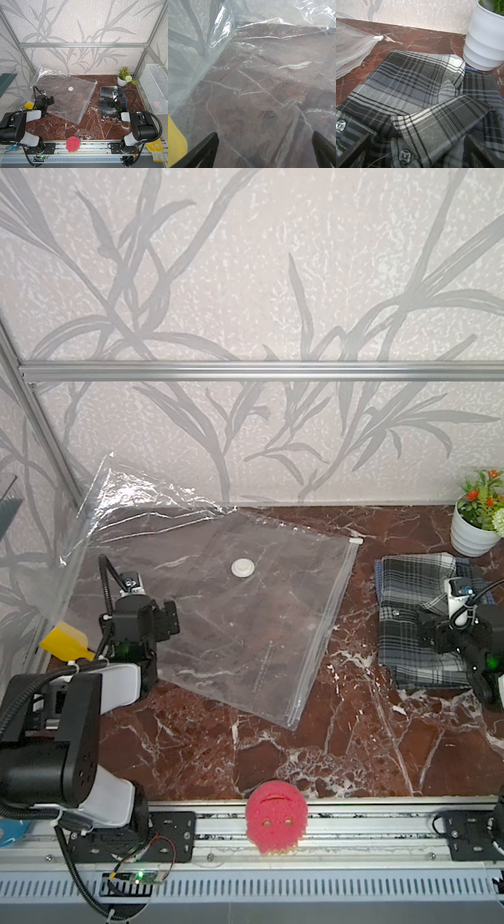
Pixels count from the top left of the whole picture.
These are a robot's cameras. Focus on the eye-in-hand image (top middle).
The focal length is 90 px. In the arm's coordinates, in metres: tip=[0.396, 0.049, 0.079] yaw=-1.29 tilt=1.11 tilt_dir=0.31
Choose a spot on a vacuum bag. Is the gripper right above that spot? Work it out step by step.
Vacuum bag: at (277, 87)
Going straight down, the gripper lands at: (267, 144)
Gap right in the image ≈ 0.021 m
Gap up in the image ≈ 0.099 m
Image right, in the arm's axes = (cos(yaw), sin(yaw)) = (cos(-1.29), sin(-1.29)) = (0.277, -0.961)
Image up, in the arm's axes = (-sin(yaw), cos(yaw)) = (0.961, 0.277)
Move = gap right × image right + gap up × image up = 0.021 × (0.277, -0.961) + 0.099 × (0.961, 0.277) = (0.101, 0.007) m
New position = tip + move = (0.396, 0.049) + (0.101, 0.007) = (0.497, 0.056) m
Distance to move = √(0.101² + 0.007²) = 0.101 m
Lined up (within 0.02 m)? 0.101 ≥ 0.02, so no
